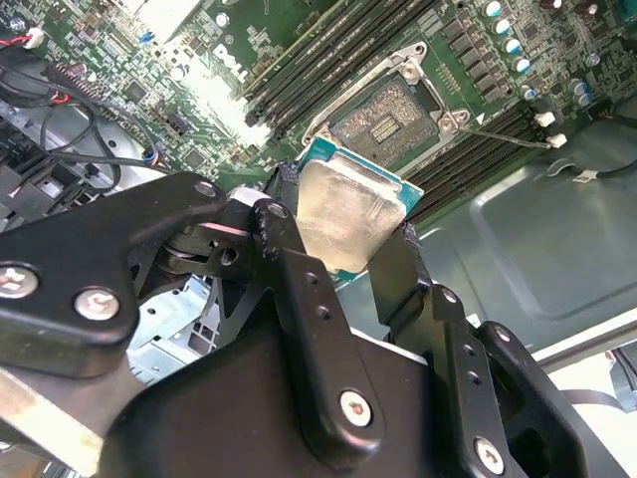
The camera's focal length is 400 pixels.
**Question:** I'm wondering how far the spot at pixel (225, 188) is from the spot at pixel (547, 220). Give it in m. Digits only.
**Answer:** 0.229

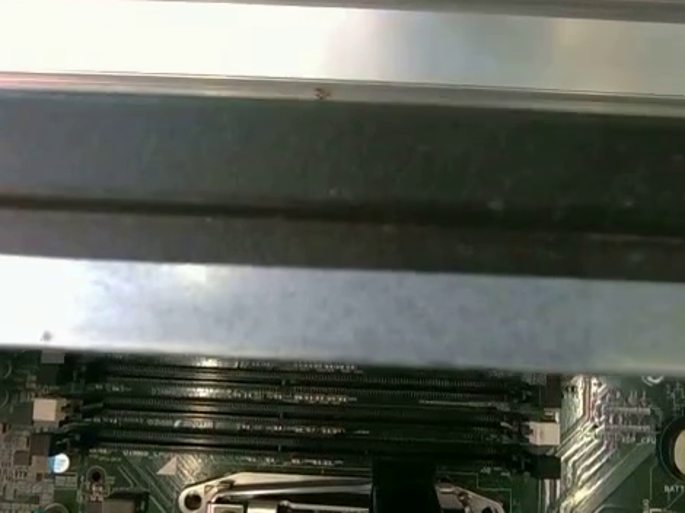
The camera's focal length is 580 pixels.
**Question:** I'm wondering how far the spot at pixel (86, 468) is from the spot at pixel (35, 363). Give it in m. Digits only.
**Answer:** 0.038

